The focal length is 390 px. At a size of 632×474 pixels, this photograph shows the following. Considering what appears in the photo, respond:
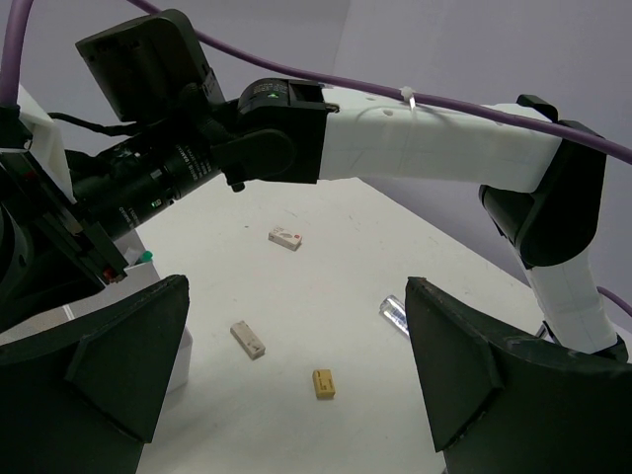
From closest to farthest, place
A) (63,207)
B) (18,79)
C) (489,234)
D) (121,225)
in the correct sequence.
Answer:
1. (18,79)
2. (63,207)
3. (121,225)
4. (489,234)

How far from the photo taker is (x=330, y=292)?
0.63 m

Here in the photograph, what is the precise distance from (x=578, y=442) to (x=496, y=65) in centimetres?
85.1

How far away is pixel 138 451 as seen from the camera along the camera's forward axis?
109mm

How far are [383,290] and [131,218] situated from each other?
0.48 meters

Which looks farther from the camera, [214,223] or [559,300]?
[214,223]

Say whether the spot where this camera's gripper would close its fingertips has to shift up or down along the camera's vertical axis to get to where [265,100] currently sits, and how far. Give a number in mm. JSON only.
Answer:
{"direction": "up", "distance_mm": 113}

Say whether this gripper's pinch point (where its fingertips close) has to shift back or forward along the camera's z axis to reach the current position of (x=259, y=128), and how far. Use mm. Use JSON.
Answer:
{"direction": "forward", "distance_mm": 110}

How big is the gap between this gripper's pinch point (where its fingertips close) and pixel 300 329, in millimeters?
425

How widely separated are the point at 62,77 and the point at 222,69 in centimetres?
29.9

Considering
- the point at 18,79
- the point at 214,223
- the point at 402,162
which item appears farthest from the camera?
the point at 214,223

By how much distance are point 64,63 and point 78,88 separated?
0.137 feet

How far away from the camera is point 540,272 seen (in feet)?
1.19

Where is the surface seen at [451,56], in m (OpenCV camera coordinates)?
(0.299, -0.384, 0.803)

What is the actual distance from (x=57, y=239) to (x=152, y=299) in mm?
160

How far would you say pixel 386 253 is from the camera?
75.9cm

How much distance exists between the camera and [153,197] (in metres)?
0.27

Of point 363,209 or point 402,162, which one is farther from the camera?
point 363,209

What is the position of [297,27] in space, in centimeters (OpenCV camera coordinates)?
(-2.4, -47.6, 85.8)

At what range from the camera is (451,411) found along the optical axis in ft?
0.33

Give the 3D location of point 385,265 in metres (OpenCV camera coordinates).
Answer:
(0.144, 0.046, 0.728)

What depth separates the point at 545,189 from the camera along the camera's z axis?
30.2 cm

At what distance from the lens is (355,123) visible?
0.882 ft

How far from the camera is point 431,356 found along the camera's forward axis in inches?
4.57

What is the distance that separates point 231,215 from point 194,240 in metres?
0.10

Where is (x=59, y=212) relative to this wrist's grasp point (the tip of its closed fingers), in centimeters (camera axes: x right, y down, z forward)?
(-14.1, -3.3, 7.6)

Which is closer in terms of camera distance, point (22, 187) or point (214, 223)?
point (22, 187)
